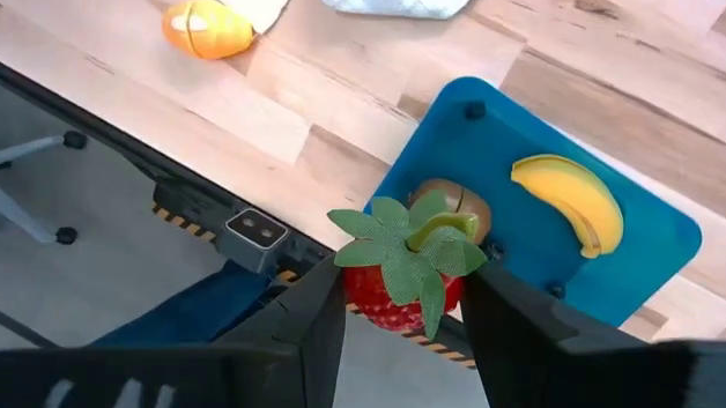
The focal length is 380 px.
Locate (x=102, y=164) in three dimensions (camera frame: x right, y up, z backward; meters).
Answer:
(-0.953, 0.144, -1.380)

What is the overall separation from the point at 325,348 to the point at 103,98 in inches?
15.32

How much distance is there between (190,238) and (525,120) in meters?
1.379

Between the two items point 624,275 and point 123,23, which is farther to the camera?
point 123,23

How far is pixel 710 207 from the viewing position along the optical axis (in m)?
0.273

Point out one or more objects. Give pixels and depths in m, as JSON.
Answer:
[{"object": "tupperware", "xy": [538, 243], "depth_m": 0.304}, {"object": "strawberry", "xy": [401, 286], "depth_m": 0.091}]

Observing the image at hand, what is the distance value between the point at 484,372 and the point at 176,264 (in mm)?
1548

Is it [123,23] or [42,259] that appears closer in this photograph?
[123,23]

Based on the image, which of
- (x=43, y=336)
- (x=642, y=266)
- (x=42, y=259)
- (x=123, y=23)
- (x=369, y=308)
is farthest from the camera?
(x=43, y=336)

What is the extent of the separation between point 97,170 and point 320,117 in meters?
1.430

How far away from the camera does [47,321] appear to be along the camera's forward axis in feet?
5.486

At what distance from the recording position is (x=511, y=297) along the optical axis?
0.074 m

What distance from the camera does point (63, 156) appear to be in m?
1.410

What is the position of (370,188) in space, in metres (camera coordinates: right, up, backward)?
(0.007, 0.013, -0.324)

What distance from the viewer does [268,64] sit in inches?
12.39

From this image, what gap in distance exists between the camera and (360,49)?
0.296 meters

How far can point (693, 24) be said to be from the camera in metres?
0.247

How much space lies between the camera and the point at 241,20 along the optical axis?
0.985ft
